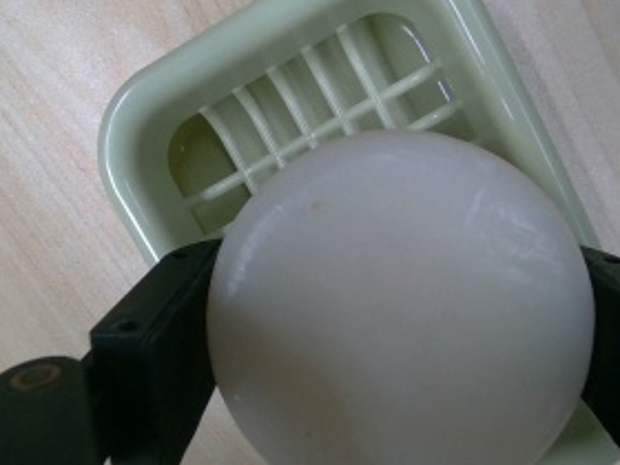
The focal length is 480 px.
Operator: Now find how far the smooth white ball at (397, 317) is from the spot at (379, 424). Reply in plain English.
Robot: About 0.7 inches, straight-line.
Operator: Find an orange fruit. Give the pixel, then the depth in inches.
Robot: This image doesn't seem to have an orange fruit in it.
Operator: Distance of the spot at (257, 178) relative to the spot at (497, 368)? Reply in plain English.
Robot: Somewhere around 2.8 inches.
Operator: Is there a pale green square tray in view?
Robot: Yes
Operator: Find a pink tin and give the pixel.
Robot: This photo doesn't show any pink tin.
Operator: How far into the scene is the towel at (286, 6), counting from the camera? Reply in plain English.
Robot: I can't see the towel here.
